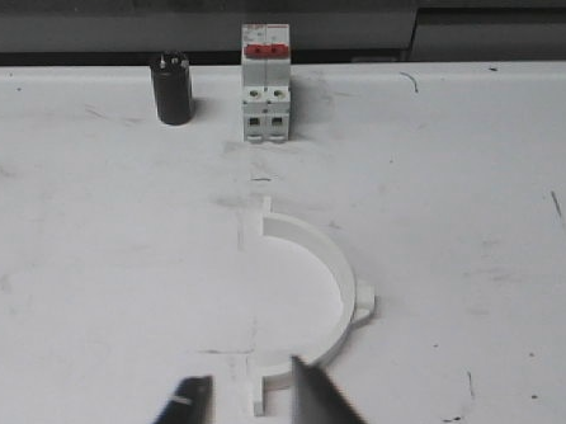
After swapping the dark cylinder at [169, 66] with the white breaker, is the dark cylinder at [169, 66] on the right or left side of the white breaker, as seen by the camera?

right

To push the white breaker closer to the dark cylinder at [169, 66], which way in the camera image should the gripper shove it, left or right?

left

